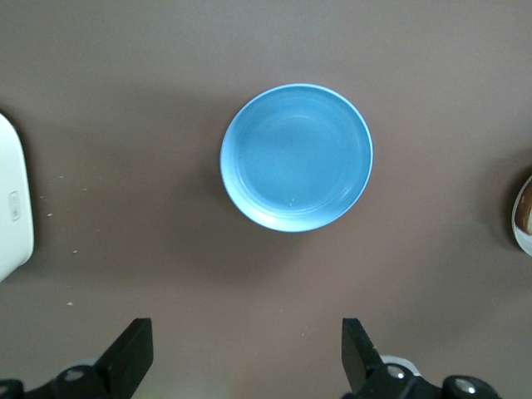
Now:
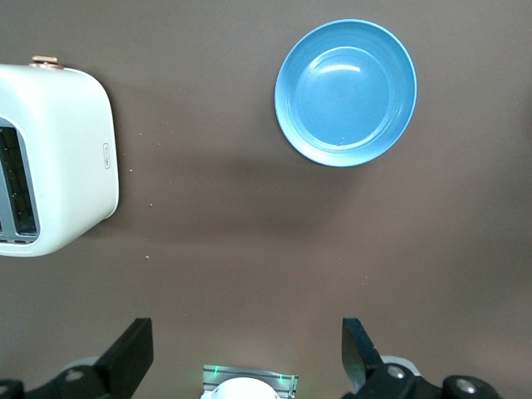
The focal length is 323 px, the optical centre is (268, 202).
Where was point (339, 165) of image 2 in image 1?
[287, 229]
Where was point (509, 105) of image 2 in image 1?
[458, 180]
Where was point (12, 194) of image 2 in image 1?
out of view
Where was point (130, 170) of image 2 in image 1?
[49, 215]
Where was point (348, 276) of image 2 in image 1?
[288, 327]
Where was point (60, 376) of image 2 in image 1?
on the gripper
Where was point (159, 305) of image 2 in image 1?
[83, 351]
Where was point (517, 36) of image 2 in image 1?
[472, 117]
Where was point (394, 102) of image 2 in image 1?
[348, 170]
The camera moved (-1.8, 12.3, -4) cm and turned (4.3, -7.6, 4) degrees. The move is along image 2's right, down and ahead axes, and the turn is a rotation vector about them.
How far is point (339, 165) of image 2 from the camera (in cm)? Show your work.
In image 1: (287, 229)
Lens distortion: small
Corrected for the turn = (287, 229) rotated by (-4.3, 7.6, -4) degrees = (334, 251)
Disparity in y = 251 - 165 = 86 px
Pixels from centre = 251 - 202 = 49 px
Depth = (focal length * move down - pixels from centre * move ahead) / disparity = (323 * 12.3 - 49 * (-4)) / 86 = (3972.9 - (-196)) / 86 = 4168.9 / 86 = 48.5 cm
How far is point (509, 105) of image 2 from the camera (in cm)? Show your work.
In image 1: (458, 180)
Lens distortion: small
Corrected for the turn = (458, 180) rotated by (-4.3, 7.6, -4) degrees = (519, 187)
Disparity in y = 187 - 105 = 82 px
Pixels from centre = 187 - 202 = -15 px
Depth = (focal length * move down - pixels from centre * move ahead) / disparity = (323 * 12.3 - (-15) * (-4)) / 82 = (3972.9 - 60) / 82 = 3912.9 / 82 = 47.7 cm
